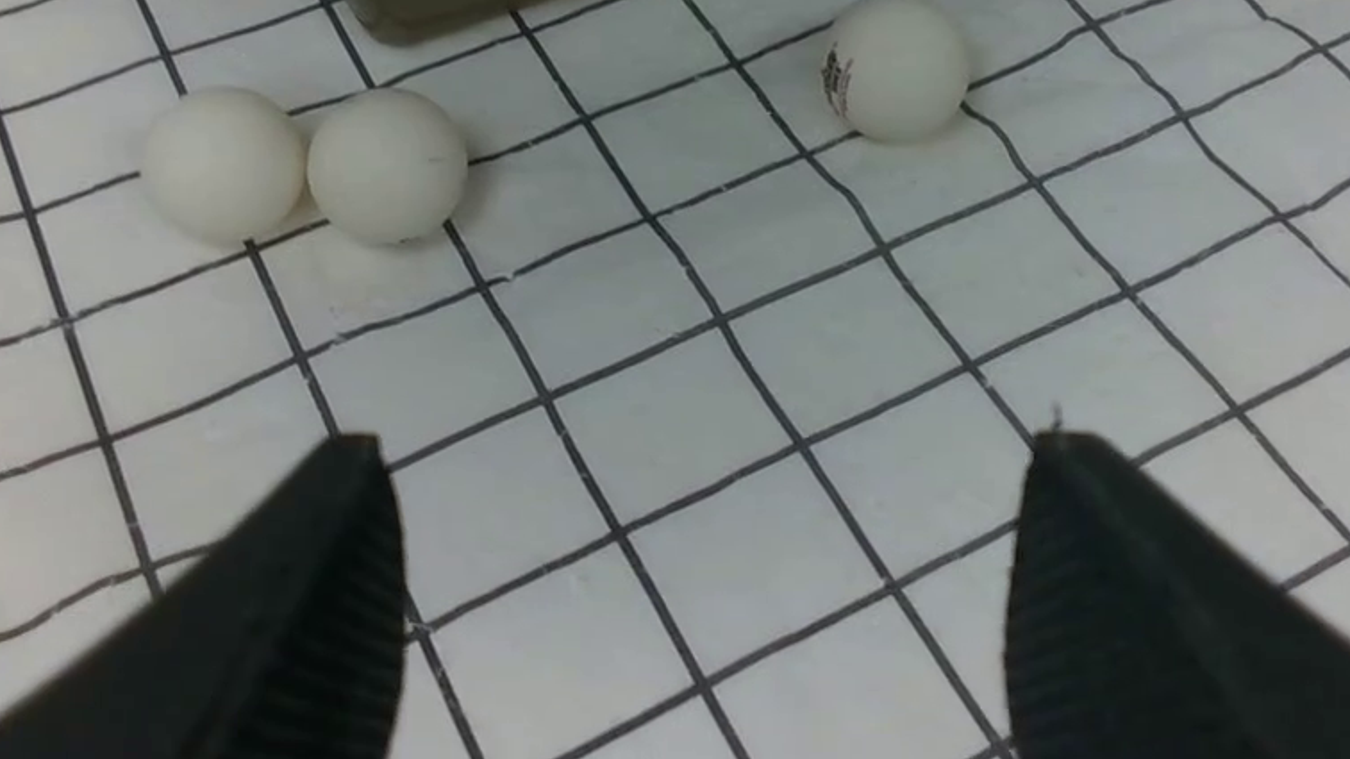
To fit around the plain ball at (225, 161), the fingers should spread 4.0 cm.
